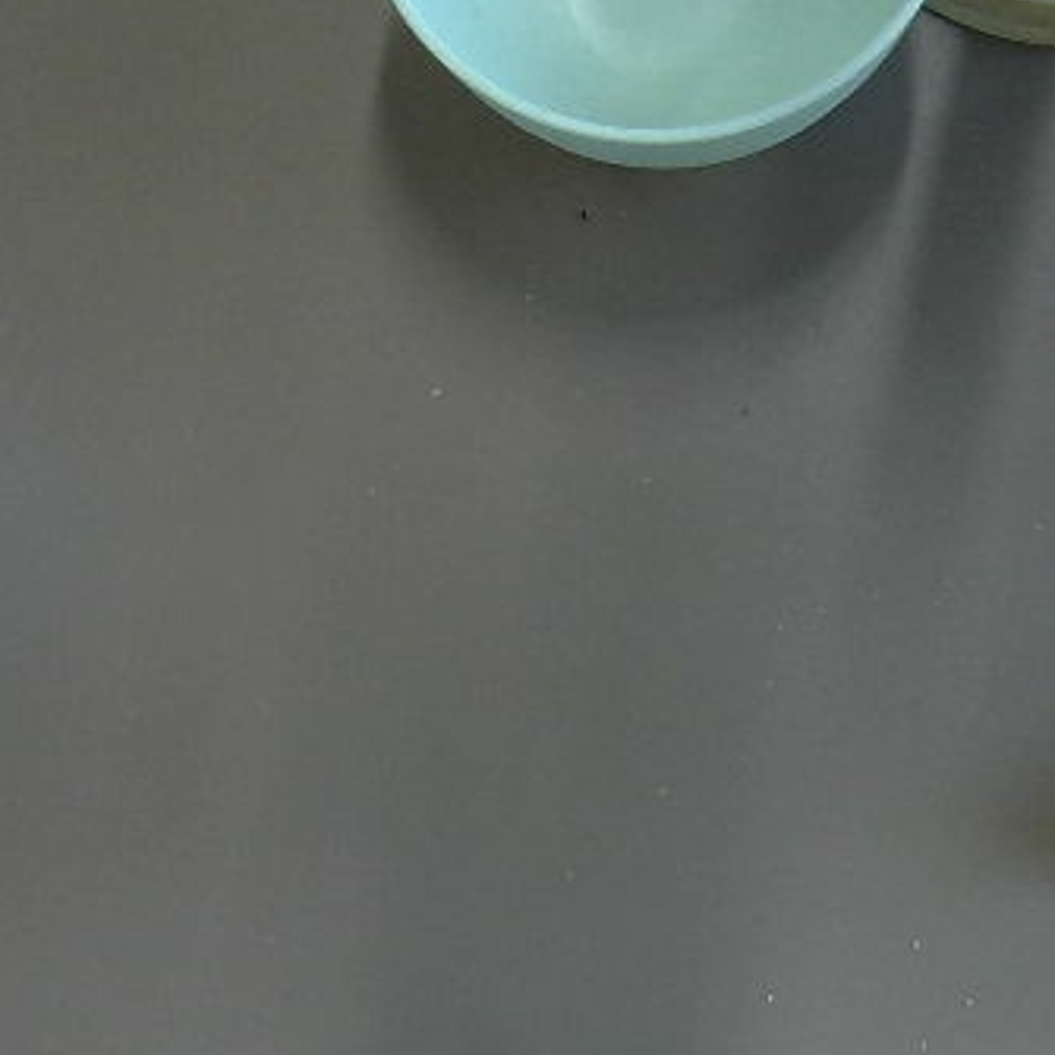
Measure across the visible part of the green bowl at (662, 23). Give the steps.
Actual span ≈ 10.2 cm
Opposite edges: (423, 47), (895, 47)
Span in pixels = 895 − 423 = 472 px
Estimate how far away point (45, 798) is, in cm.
36.5
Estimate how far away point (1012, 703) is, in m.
0.36
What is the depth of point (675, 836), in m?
0.36
